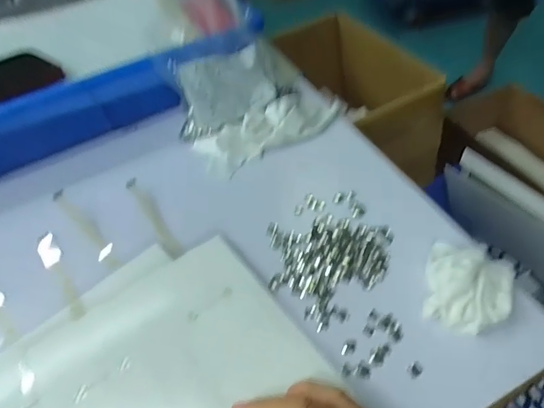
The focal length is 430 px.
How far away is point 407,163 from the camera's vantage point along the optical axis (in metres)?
0.74

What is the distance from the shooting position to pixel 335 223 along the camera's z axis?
0.38 metres

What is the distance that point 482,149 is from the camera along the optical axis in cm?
87.4

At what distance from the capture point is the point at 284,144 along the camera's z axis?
0.46 m

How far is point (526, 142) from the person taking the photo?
1.02m

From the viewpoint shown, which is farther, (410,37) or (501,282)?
(410,37)

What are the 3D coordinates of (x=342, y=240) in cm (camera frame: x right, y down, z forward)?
(6.2, 3.2, 36.9)

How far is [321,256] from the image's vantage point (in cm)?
36.1

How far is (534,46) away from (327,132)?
1315 mm

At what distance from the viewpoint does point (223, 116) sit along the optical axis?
1.583 ft

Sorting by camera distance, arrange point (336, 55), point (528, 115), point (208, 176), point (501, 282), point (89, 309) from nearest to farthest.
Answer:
point (501, 282)
point (89, 309)
point (208, 176)
point (336, 55)
point (528, 115)

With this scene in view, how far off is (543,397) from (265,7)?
2.23 m

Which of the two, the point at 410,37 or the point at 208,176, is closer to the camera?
the point at 208,176

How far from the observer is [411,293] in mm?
325

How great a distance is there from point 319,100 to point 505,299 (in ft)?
1.00

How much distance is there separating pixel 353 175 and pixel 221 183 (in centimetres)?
13.4

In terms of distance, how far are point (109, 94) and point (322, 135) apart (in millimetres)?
232

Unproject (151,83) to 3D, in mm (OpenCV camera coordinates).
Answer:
(-130, -131, 477)

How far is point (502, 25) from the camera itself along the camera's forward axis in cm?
141.9

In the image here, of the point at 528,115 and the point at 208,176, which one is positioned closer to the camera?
the point at 208,176

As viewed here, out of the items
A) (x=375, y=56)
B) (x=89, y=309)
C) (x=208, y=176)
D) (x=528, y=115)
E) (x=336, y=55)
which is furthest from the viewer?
(x=528, y=115)

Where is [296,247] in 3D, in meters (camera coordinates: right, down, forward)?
(0.021, 0.038, 0.371)

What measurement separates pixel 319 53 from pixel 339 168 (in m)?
0.52
